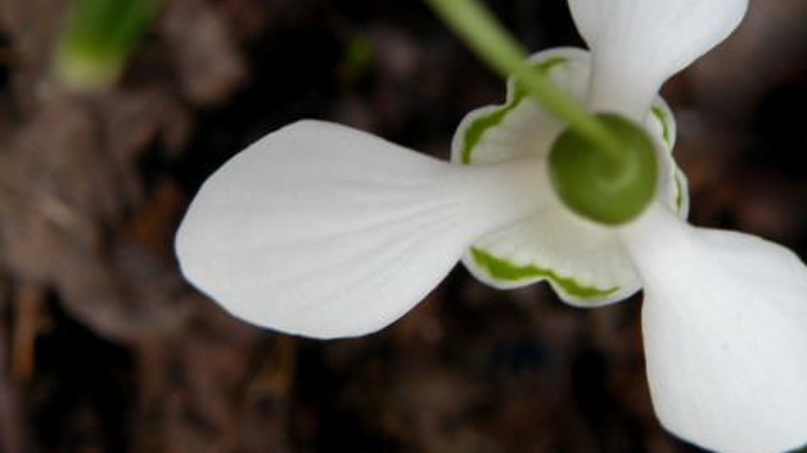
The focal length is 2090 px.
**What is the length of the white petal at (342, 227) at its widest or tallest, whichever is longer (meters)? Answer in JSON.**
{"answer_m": 0.022}

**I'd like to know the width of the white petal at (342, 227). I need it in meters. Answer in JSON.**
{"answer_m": 0.013}

